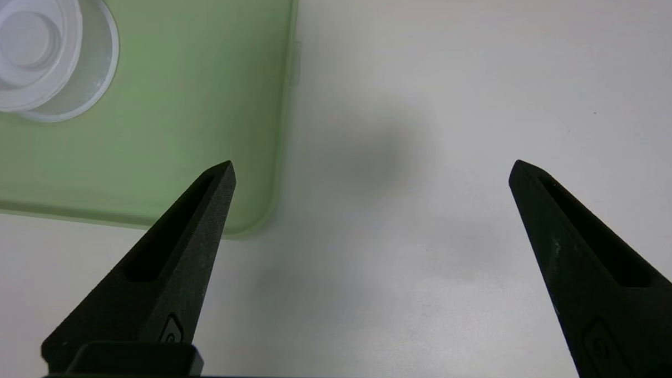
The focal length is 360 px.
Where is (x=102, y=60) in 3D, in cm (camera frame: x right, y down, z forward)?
(-16.7, -9.2, 25.8)

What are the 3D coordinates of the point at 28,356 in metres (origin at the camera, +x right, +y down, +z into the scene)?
(-0.222, 0.121, 0.262)

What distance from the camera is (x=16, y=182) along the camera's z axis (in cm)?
26.7

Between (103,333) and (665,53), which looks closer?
(103,333)

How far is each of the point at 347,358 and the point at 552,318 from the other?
0.14 metres

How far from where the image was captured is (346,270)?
244mm

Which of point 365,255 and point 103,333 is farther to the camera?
point 365,255

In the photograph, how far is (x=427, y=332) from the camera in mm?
237

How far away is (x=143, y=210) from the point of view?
258mm

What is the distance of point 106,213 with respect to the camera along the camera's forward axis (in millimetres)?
261

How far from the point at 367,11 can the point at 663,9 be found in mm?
193

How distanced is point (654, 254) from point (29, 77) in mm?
427

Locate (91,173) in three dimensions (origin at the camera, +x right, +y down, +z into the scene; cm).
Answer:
(-17.8, -1.2, 26.3)

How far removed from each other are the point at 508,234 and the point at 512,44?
0.13 m

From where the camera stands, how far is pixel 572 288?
0.08 m

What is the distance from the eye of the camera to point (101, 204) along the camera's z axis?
261 mm

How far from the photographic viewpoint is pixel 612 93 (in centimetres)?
23.3

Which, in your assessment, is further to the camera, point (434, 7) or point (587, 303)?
point (434, 7)

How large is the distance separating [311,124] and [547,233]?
0.18 meters

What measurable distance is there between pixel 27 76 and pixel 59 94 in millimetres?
31

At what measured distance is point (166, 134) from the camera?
25.9cm
